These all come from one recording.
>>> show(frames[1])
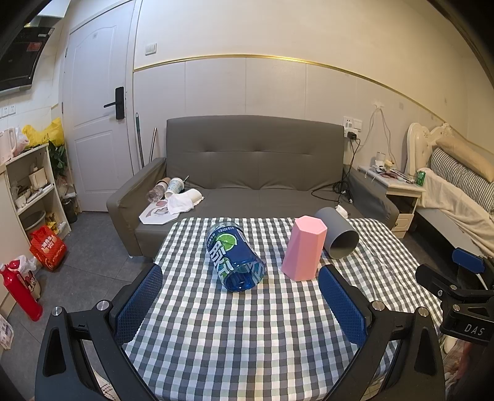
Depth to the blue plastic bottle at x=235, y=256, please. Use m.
About 0.26 m.
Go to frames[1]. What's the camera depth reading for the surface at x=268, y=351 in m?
About 0.19 m.
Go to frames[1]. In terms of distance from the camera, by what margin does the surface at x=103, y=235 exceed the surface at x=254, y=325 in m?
About 0.97 m.
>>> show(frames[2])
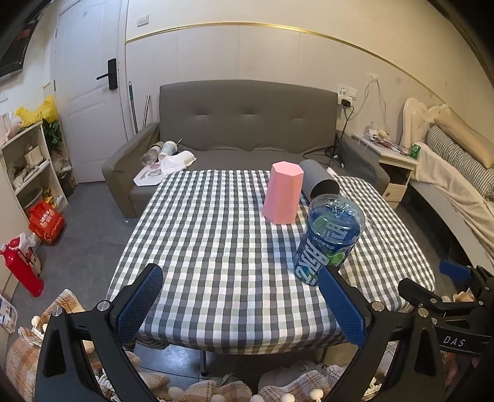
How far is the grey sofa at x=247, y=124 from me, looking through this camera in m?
About 1.06 m.
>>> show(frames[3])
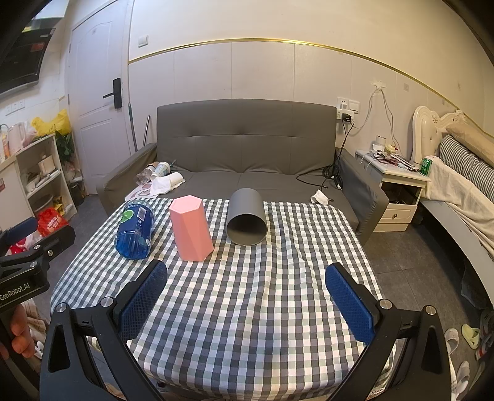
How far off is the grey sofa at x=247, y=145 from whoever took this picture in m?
About 1.09 m.
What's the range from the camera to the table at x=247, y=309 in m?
About 0.22 m.
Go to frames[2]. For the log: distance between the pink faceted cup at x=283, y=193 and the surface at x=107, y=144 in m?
About 1.57 m.
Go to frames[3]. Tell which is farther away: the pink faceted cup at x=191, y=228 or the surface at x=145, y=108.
The surface at x=145, y=108.
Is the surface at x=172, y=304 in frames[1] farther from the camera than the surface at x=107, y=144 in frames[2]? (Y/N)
N.
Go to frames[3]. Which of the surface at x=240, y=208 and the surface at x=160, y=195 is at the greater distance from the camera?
The surface at x=160, y=195.
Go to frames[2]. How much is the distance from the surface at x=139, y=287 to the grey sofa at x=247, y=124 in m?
About 1.14 m.
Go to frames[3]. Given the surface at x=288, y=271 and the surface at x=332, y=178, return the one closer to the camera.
The surface at x=288, y=271.
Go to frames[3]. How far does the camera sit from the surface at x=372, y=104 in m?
About 0.96 m.
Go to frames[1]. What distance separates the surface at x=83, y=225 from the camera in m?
About 1.28 m.
